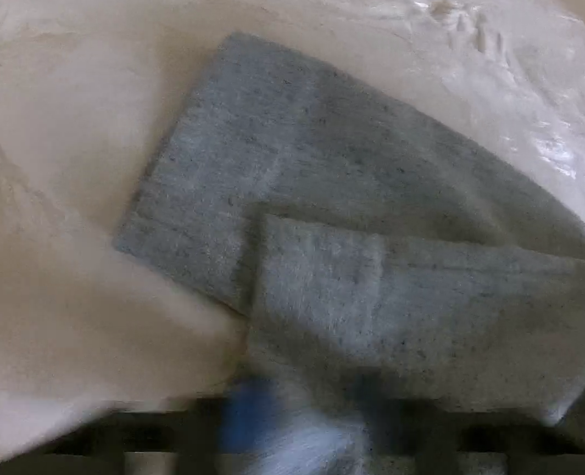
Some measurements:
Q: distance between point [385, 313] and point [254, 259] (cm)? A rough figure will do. 5 centimetres
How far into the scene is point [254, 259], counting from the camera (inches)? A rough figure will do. 6 inches
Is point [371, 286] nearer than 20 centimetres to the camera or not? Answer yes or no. yes
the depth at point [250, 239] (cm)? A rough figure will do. 15 centimetres
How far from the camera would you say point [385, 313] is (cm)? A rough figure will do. 14 centimetres
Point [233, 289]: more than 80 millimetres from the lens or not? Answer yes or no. yes
